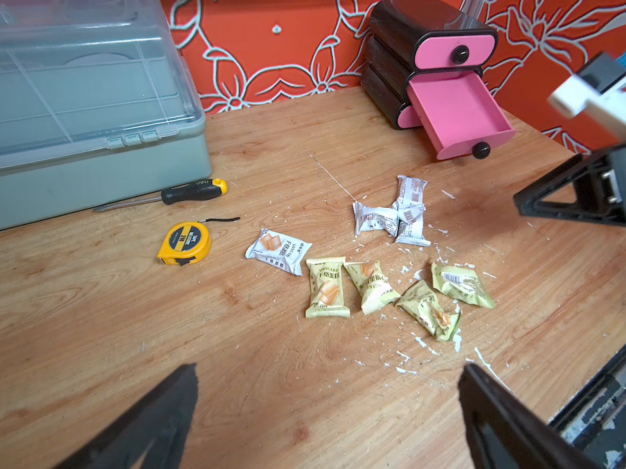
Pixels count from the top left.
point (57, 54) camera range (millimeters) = 283
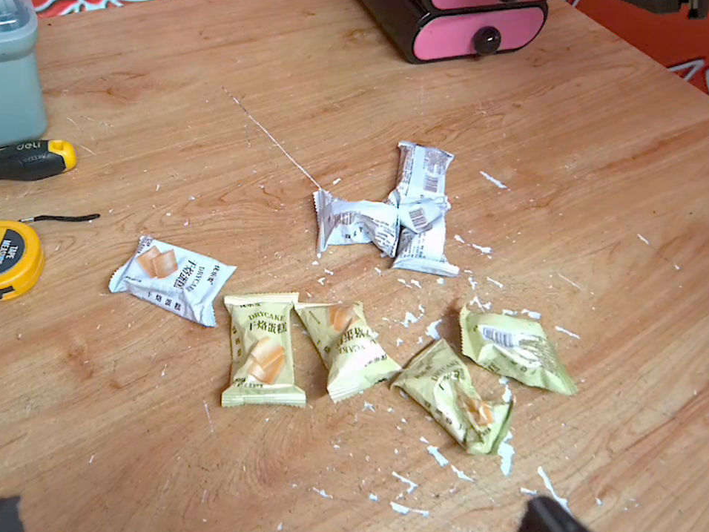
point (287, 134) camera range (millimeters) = 486
